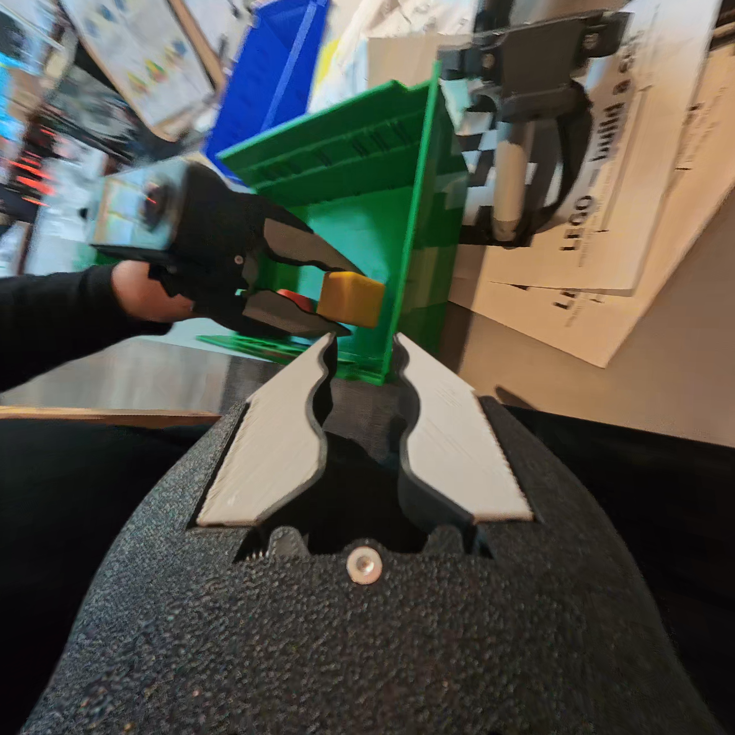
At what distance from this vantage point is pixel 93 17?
665 millimetres

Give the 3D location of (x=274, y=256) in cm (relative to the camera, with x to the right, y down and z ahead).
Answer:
(-7.2, -8.6, 23.8)

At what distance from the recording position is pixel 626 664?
0.042m

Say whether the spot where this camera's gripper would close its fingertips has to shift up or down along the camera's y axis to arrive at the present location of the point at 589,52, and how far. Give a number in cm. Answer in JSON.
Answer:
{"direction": "up", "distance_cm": 15.4}

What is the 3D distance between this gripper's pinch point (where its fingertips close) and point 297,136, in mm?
247

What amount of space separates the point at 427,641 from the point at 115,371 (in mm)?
3584

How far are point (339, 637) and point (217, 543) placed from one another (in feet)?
0.094

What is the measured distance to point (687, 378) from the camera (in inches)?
7.66

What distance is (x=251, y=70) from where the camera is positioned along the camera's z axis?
0.607m

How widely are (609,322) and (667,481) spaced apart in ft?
1.020

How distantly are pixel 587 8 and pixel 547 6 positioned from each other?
0.039m

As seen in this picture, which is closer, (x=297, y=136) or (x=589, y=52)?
(x=589, y=52)

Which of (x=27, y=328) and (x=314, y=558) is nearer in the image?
(x=314, y=558)

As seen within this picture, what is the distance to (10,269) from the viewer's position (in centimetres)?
288.7

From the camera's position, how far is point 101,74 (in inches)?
30.74

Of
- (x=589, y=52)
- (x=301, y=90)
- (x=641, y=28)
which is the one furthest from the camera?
(x=301, y=90)

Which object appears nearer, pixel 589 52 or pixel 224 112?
pixel 589 52

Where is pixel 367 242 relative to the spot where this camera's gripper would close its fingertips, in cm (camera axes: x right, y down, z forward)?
(0.0, -12.6, 19.3)

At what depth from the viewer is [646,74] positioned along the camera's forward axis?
215mm

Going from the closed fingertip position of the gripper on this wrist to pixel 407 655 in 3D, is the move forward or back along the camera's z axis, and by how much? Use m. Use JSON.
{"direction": "back", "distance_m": 0.111}

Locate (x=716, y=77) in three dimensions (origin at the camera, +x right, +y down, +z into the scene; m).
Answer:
(0.229, -0.191, 0.203)

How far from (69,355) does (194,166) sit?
27.8 cm

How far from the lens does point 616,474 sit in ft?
1.373

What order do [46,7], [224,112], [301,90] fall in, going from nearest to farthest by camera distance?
[301,90]
[224,112]
[46,7]

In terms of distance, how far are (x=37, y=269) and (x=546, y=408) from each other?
4.017 metres

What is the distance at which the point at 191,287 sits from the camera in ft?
0.677

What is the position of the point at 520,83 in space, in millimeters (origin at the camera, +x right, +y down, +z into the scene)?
(84, -156, 169)
